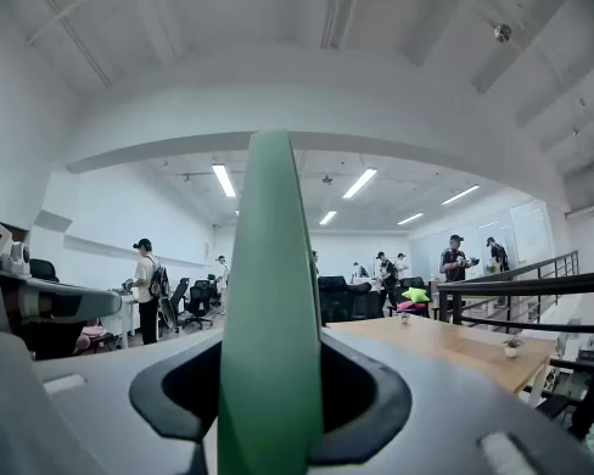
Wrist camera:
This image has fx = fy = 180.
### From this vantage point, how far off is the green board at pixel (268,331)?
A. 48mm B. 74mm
B

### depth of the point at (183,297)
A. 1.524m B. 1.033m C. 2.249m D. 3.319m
D

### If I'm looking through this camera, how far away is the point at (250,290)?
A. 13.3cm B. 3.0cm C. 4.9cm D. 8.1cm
D

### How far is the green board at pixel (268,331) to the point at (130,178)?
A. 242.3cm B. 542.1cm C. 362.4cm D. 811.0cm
C

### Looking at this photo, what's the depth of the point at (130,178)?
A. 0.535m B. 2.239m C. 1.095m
B

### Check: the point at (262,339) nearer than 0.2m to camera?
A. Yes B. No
A

